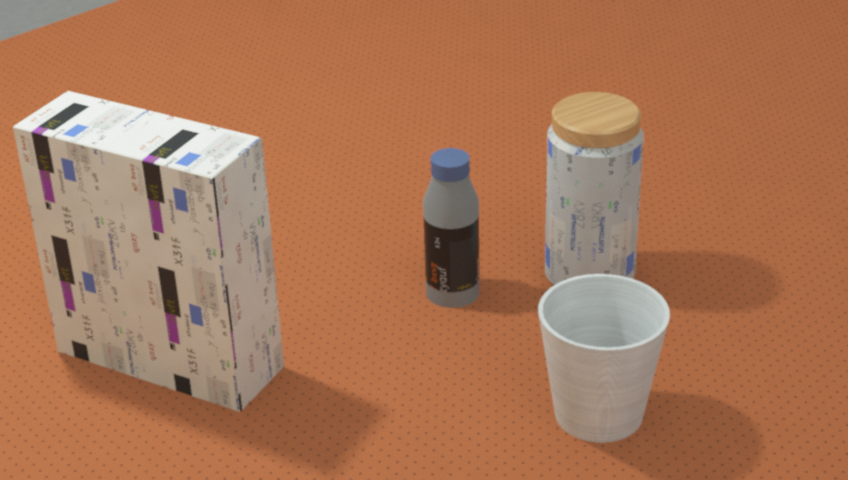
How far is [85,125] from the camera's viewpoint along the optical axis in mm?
1039

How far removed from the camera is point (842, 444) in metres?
1.03

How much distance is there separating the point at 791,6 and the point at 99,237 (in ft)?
3.01

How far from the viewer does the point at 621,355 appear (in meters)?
0.99

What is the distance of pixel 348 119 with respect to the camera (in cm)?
145.9

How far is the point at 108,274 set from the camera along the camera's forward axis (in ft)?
3.52

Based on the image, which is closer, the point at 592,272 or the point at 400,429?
the point at 400,429

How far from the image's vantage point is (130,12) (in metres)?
1.69

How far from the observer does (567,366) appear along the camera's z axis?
1006 mm

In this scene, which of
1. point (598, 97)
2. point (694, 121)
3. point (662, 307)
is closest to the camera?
point (662, 307)

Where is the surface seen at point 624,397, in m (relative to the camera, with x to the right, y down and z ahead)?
(0.138, 0.108, 1.016)

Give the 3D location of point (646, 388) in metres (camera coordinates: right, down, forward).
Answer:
(0.155, 0.103, 1.027)

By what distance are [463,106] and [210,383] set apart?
50.1 centimetres

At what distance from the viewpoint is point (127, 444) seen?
41.53 inches

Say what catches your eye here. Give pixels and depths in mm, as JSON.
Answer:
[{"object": "jar", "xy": [593, 186], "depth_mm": 1129}, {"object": "bottle", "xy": [451, 231], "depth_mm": 1146}]

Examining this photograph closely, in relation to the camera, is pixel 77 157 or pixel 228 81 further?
pixel 228 81

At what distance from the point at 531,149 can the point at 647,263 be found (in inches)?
8.46

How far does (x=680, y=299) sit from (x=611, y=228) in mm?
90
